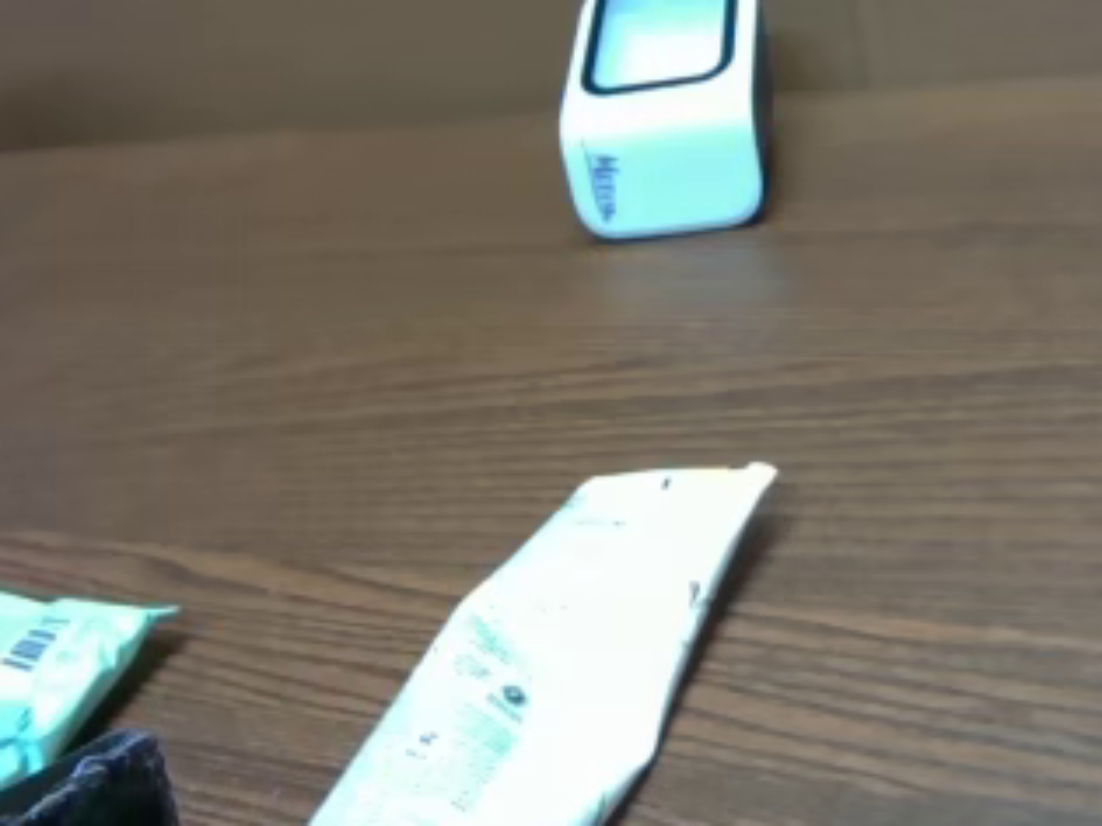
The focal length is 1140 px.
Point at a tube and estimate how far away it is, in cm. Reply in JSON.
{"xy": [505, 754], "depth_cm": 27.2}
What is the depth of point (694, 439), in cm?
40.6
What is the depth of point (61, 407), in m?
0.522
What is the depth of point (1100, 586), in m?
0.316
